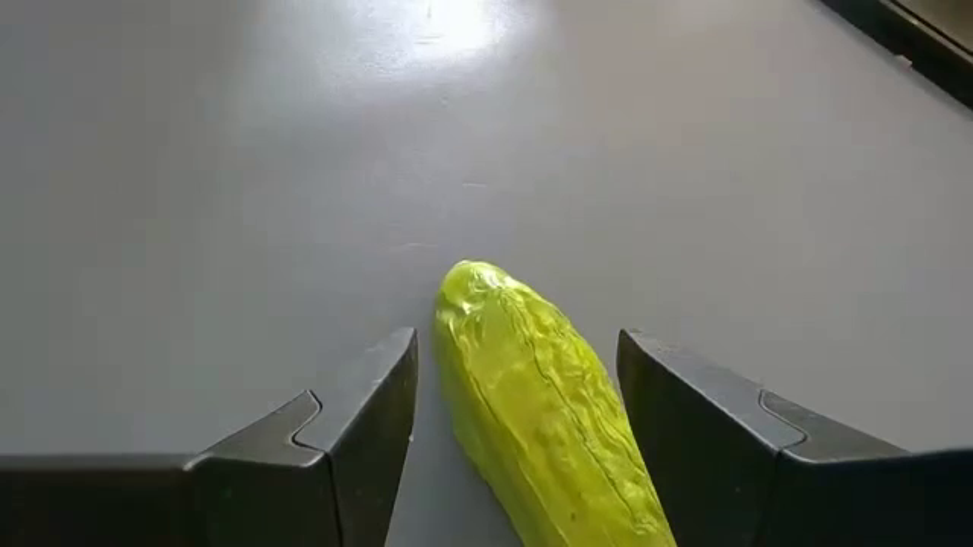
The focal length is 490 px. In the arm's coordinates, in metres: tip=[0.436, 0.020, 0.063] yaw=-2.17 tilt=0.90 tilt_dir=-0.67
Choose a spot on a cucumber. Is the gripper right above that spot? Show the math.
Cucumber: pixel (541, 403)
Where the gripper would land: (517, 398)
Offset right in the image ~ 0.007 m
Offset up in the image ~ -0.001 m
Image right, in the arm's axes = (cos(yaw), sin(yaw)) = (cos(-2.17), sin(-2.17)) = (-0.564, -0.826)
Image up, in the arm's axes = (-sin(yaw), cos(yaw)) = (0.826, -0.564)
Move = offset right * image right + offset up * image up = 0.007 * (-0.564, -0.826) + (-0.001) * (0.826, -0.564) = (-0.005, -0.005) m
Target = tip + move = (0.436, 0.020) + (-0.005, -0.005) = (0.431, 0.015) m
Length of the move = sqrt((-0.005)**2 + (-0.005)**2) = 0.007 m
Lined up (within 0.02 m)? 0.007 < 0.02, so yes
